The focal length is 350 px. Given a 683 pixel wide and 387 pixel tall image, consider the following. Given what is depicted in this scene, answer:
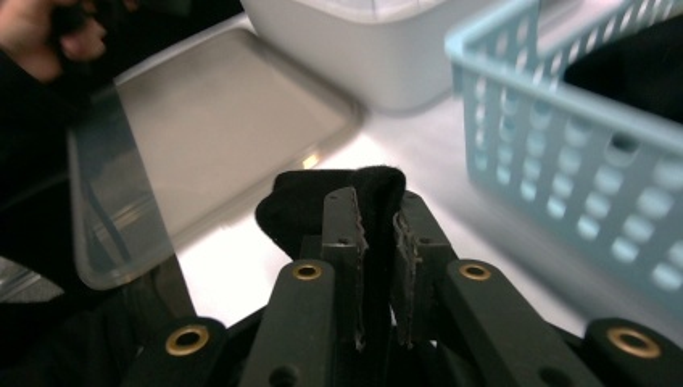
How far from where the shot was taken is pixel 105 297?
0.34m

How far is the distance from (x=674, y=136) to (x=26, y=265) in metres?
0.57

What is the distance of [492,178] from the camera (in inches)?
7.39

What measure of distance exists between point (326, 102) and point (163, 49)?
318 mm

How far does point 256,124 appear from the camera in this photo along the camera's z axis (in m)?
0.30

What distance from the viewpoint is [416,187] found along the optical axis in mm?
216

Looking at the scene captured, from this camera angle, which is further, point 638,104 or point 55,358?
point 55,358

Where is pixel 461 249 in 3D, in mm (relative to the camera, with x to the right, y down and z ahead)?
(63, 29, 181)

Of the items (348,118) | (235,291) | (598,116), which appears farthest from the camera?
(348,118)

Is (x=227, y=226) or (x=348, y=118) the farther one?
(x=348, y=118)

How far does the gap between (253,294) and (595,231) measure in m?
0.17

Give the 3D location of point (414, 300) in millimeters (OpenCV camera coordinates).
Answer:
(17, 24, 79)

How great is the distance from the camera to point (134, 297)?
338mm

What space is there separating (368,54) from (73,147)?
31.6 cm

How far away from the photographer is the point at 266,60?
38.3cm

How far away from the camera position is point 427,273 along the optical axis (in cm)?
7.8

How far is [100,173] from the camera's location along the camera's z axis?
31.3 centimetres

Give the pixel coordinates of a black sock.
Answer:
(366, 200)
